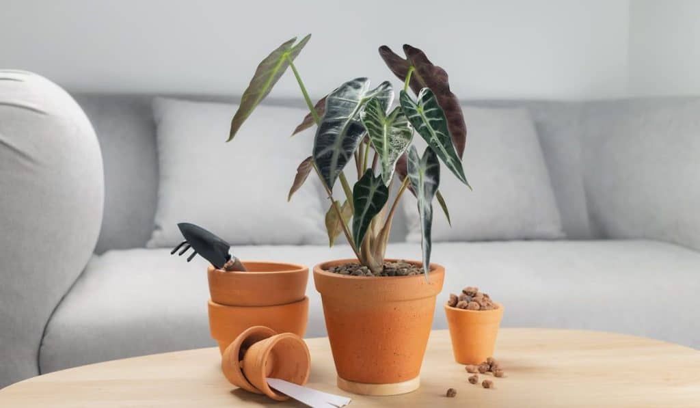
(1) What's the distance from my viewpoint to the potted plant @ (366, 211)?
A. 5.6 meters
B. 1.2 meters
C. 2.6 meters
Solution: B.
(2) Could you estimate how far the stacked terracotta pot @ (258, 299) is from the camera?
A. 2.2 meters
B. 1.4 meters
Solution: B.
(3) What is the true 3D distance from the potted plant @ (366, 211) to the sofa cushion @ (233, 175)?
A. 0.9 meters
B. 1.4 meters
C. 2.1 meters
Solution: B.
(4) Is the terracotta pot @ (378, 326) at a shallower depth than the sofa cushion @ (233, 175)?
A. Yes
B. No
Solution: A.
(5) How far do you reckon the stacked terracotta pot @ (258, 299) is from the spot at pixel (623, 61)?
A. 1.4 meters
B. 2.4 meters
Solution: B.
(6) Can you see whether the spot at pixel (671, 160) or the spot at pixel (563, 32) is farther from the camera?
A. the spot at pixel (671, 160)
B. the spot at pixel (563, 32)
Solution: B.
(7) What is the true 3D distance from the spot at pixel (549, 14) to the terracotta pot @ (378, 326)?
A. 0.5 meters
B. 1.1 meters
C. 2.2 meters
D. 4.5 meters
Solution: C.
